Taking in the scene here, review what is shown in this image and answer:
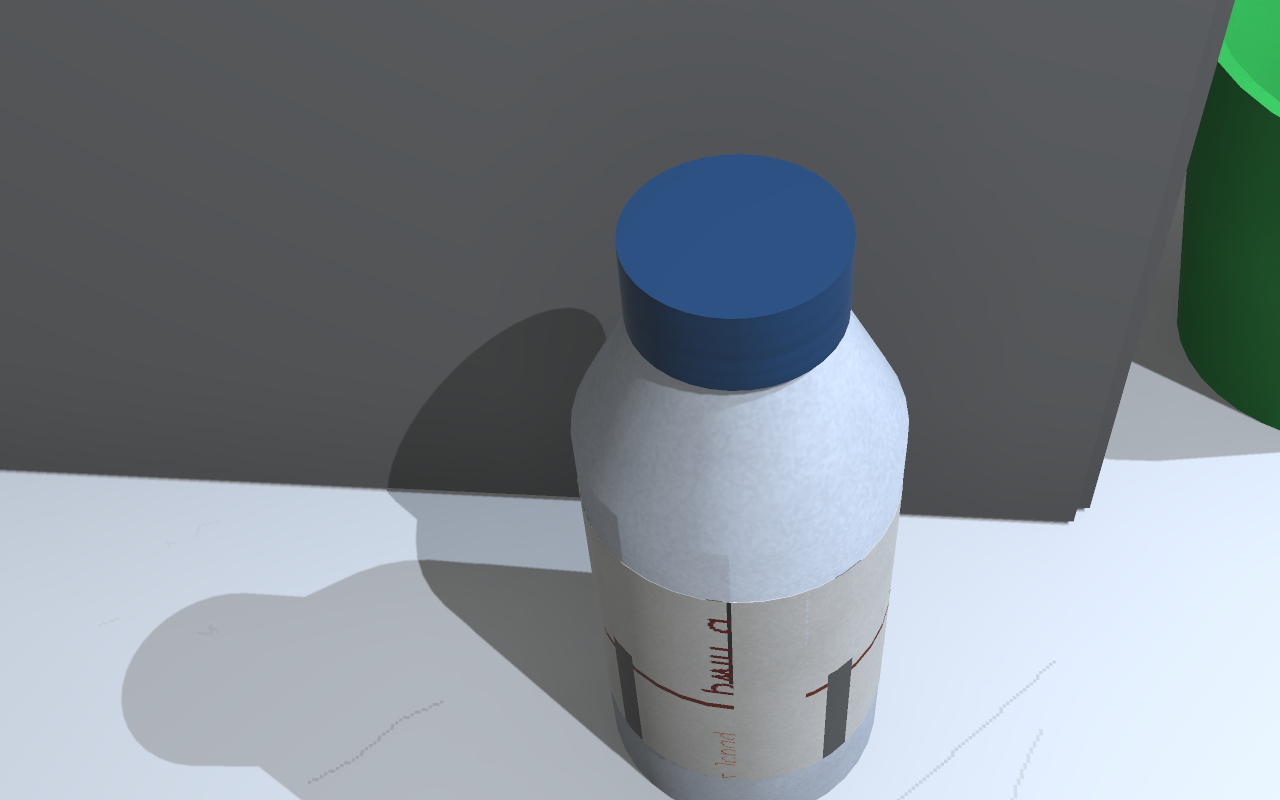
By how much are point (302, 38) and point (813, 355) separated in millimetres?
95

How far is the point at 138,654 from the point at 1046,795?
172 millimetres

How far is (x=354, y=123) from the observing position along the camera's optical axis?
231mm

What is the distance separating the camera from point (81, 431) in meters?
0.302

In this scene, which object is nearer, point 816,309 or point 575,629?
point 816,309

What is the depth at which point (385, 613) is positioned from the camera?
287 millimetres

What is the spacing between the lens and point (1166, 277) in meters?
0.333

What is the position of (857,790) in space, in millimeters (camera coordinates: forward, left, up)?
(257, -38, -69)

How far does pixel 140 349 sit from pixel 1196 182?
206 millimetres

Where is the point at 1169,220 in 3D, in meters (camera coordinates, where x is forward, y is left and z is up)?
(0.233, -0.084, 0.029)

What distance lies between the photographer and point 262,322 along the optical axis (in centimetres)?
27.0

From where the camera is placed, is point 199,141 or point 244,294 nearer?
point 199,141

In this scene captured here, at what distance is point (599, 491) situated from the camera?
0.201m

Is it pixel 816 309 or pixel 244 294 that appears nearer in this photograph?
pixel 816 309

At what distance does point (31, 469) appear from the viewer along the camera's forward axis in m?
0.315

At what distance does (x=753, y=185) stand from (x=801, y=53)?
1.35 inches

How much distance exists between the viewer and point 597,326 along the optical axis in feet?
0.855
